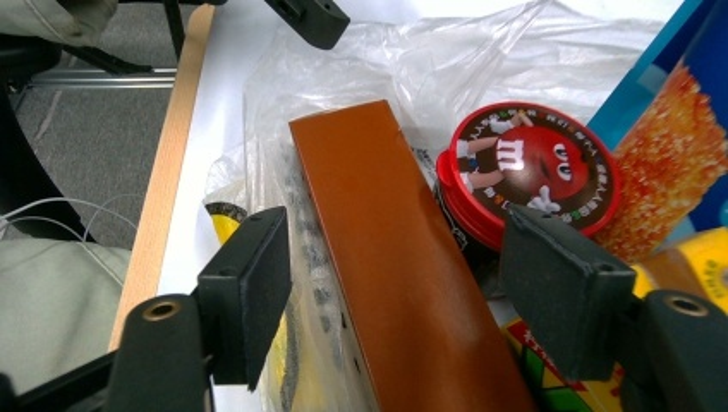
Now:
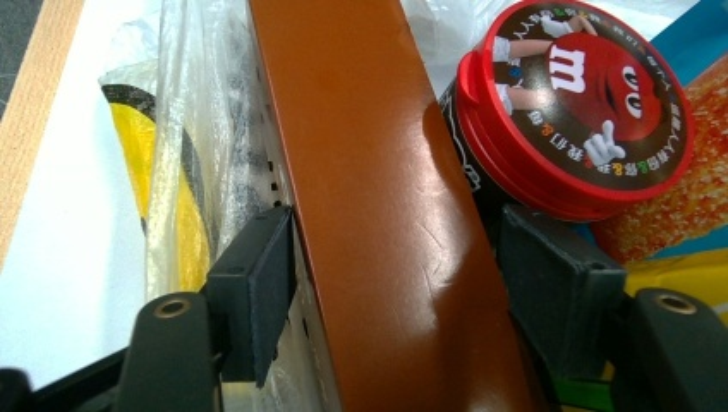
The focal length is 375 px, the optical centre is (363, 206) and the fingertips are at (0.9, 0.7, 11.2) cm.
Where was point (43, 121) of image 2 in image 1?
[163, 231]
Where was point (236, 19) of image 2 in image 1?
[284, 143]
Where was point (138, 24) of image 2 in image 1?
[224, 160]
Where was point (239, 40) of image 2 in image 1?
[287, 154]
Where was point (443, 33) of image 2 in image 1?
[427, 132]
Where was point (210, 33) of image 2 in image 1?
[269, 154]
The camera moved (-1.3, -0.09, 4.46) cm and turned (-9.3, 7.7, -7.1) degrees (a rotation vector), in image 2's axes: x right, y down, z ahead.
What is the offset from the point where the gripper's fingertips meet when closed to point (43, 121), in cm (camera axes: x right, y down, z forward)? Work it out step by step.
Same point in image 1: (163, 231)
Lens distortion: small
With the camera's turn undone = (163, 231) rotated by (9.3, -7.7, 7.1) degrees = (93, 139)
Parallax in x = 93 - 43 = 50 px
Pixels from centre = 93 - 363 = -270 px
Depth = (focal length * move right - pixels from centre * move ahead) / parallax = (375 * (-1.3) - (-270) * 4.46) / 50 = (-487.5 - (-1204.2)) / 50 = 716.7 / 50 = 14.3 cm
Right of the camera = (x - centre x) * depth / focal length = (43 - 363) * 14.3 / 375 = -12.2 cm
Down from the camera = (y - centre y) * depth / focal length = (121 - 206) * 14.3 / 375 = -3.2 cm
Offset = (right, down, depth) - fingertips = (-12.2, -3.2, 14.3) - (0.9, 0.7, 11.2) = (-13.1, -3.9, 3.1) cm
Between the fingers? no
